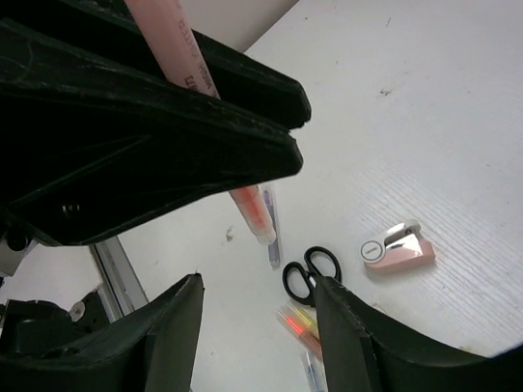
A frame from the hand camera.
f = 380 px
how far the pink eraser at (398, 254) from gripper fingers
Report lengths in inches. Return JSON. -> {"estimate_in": 9.9}
